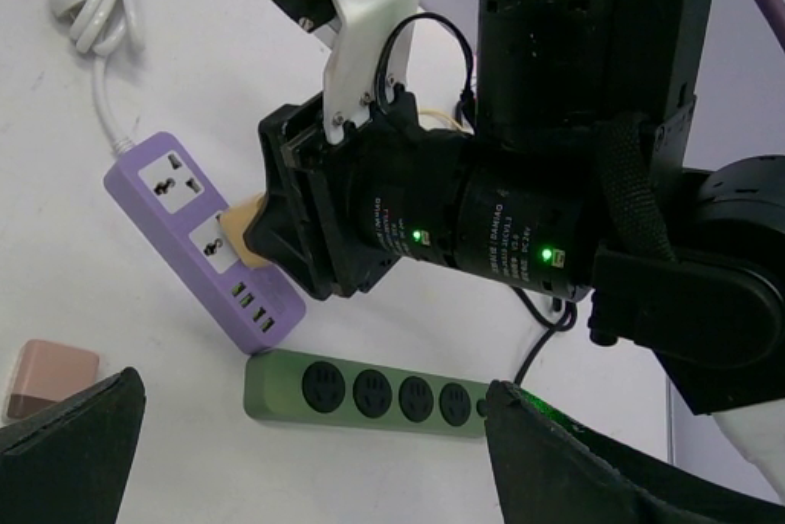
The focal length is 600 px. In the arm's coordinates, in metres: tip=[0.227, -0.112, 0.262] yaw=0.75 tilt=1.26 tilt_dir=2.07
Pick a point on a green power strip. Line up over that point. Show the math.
Green power strip: pixel (289, 385)
Spot straight below the gripper: (55, 449)
Error right in the image: about 0.138 m
Error up in the image: about 0.049 m
Image right, in the arm's axes = (cos(yaw), sin(yaw)) = (cos(0.75), sin(0.75)) = (0.732, 0.682)
Image up, in the arm's axes = (-sin(yaw), cos(yaw)) = (-0.682, 0.732)
Move = error right * image right + error up * image up = 0.138 * (0.732, 0.682) + 0.049 * (-0.682, 0.732) = (0.068, 0.130) m
Target = tip + move = (0.227, -0.112) + (0.068, 0.130) = (0.295, 0.018) m
Distance to move = sqrt(0.068^2 + 0.130^2) = 0.147 m
Lined up before moving (within 0.02 m)? 0.147 >= 0.02, so no
